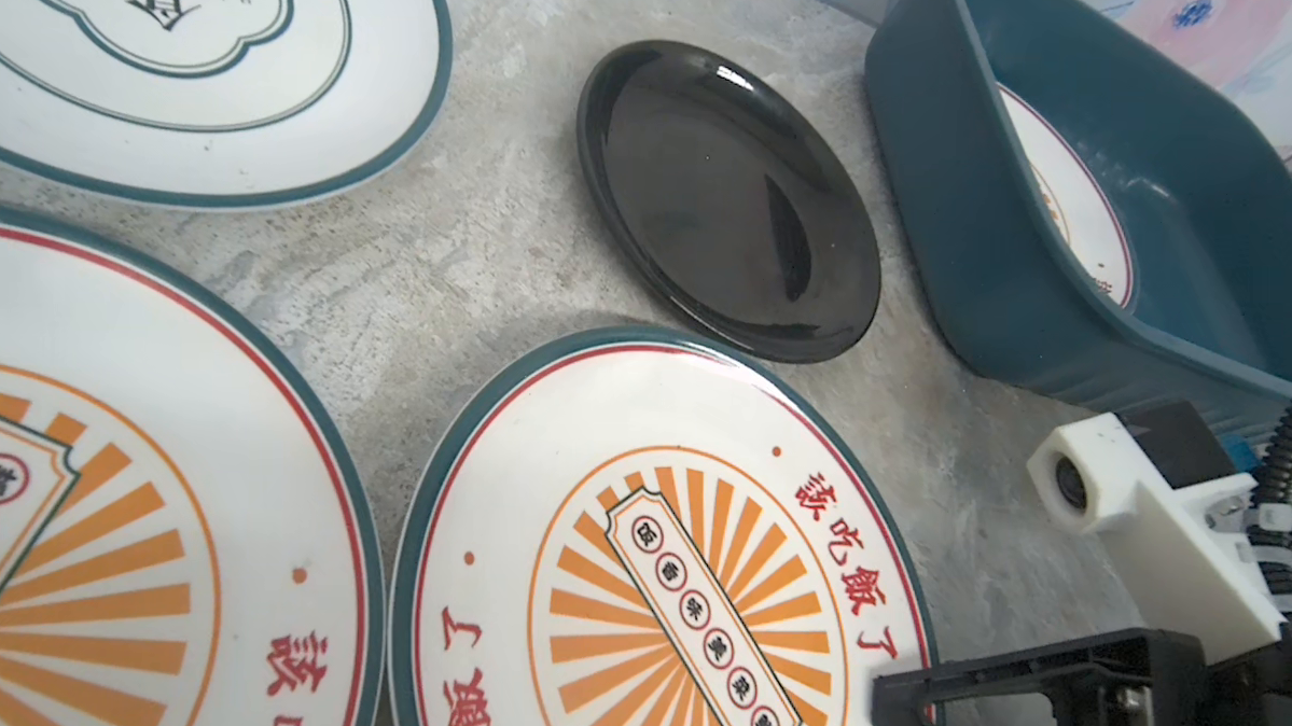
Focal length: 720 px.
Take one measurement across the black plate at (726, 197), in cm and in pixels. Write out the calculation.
Real size ≈ 14.7 cm
Opposite edges: (599, 63), (857, 341)
Size in the image = √((857 − 599)² + (341 − 63)²) = 379 px
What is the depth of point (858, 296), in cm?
30.9
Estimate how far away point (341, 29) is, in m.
0.253
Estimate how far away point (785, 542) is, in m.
0.251
